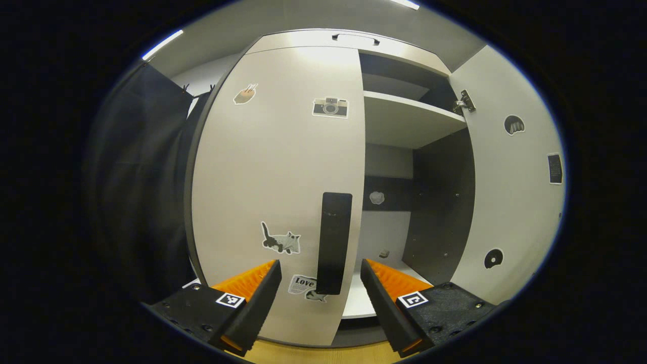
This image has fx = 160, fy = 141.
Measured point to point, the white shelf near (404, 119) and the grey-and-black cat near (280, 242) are 0.34 m apart.
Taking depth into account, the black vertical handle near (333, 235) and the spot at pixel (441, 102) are 0.44 m apart.
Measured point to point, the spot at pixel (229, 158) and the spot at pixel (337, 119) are 0.16 m apart.
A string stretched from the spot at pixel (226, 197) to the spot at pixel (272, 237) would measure 0.09 m.
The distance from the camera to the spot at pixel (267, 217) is 0.20 m.
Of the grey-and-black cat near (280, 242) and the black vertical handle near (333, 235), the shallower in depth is the black vertical handle.
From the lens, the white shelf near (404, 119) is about 0.28 m away.
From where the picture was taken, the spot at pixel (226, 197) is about 0.20 m away.
